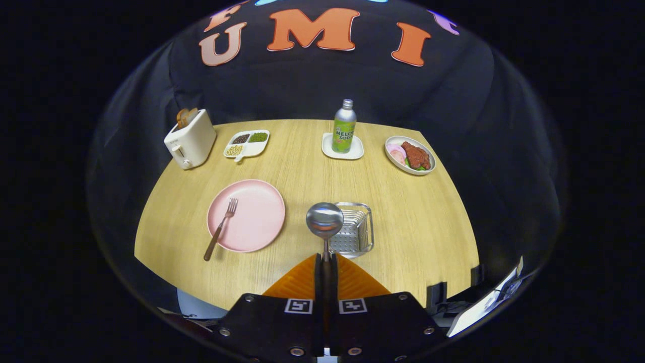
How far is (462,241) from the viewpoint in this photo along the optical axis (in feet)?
1.053

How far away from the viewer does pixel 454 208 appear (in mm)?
392

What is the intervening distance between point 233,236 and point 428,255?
0.455 meters

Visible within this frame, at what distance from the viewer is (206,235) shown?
309mm

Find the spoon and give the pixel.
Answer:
(325, 222)

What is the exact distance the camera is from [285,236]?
336 millimetres

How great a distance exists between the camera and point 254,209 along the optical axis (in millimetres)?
368

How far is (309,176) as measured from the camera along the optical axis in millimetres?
450

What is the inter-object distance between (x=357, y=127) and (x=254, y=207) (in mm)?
515

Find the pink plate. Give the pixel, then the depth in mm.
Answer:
(252, 222), 347 mm

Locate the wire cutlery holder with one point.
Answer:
[355, 233]

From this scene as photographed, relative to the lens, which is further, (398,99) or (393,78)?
(398,99)

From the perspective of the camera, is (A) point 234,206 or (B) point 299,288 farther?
(A) point 234,206

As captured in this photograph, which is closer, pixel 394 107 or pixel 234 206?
pixel 234 206

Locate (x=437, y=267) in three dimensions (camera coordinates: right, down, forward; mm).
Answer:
(265, 218, 282)

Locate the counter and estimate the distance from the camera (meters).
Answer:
(413,227), 0.358 meters

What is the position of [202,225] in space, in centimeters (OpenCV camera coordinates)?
(-31.7, 10.9, 32.4)

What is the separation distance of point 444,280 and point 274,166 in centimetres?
58.6

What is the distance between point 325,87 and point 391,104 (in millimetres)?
310

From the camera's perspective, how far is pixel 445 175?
0.479 metres

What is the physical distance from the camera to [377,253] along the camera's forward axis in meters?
0.315
